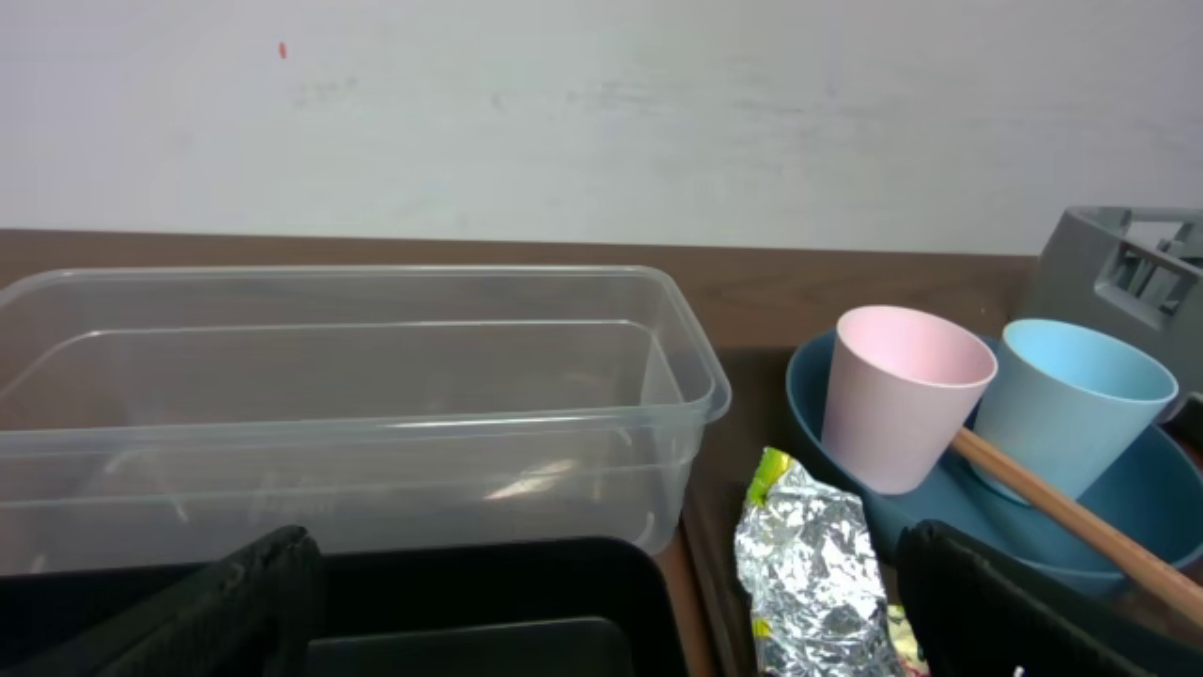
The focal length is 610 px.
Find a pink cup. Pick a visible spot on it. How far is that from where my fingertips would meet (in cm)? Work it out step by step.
Where the fingertips would meet: at (600, 555), depth ≈ 9.5 cm
Pink cup: at (899, 424), depth ≈ 29.3 cm
Forward = object depth - fingertip depth = 29.3 - 9.5 = 19.8 cm
Right of the fingertips ≈ 14.2 cm
Down from the fingertips ≈ 0.7 cm
Total distance = sqrt(forward^2 + right^2 + down^2) = sqrt(19.8^2 + 14.2^2 + 0.7^2) = 24.4 cm
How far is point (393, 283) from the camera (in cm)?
32.1
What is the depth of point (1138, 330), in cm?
42.7
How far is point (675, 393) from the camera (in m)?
0.30
